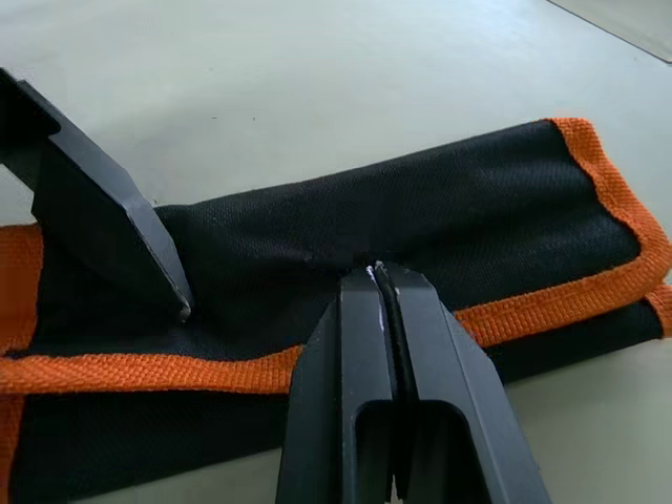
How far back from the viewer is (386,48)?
17.3 cm

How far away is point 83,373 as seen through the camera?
3.74 inches

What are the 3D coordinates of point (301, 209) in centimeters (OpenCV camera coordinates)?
(-1.0, -1.1, 11.5)

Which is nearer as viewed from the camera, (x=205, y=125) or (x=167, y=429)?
(x=167, y=429)

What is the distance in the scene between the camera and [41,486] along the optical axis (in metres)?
0.09

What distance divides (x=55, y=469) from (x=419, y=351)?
85 mm

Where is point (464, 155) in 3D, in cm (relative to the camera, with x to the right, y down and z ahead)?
(3.8, -2.8, 12.3)

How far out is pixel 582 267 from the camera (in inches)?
4.15

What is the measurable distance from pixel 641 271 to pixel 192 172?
128 mm

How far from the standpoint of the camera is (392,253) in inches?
4.46

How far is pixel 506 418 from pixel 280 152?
105 mm

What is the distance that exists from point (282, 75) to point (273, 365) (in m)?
0.12

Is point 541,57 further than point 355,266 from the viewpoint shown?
Yes

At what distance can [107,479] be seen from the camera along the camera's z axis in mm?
90

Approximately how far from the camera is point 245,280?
4.29 inches

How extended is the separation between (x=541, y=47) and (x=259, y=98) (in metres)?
0.12

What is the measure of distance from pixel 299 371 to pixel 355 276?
2.7 centimetres

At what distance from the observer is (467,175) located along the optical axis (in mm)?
119

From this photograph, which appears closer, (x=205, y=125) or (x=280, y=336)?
(x=280, y=336)

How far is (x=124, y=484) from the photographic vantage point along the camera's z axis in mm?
90

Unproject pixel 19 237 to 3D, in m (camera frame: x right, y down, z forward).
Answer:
(-0.088, -0.003, 0.113)
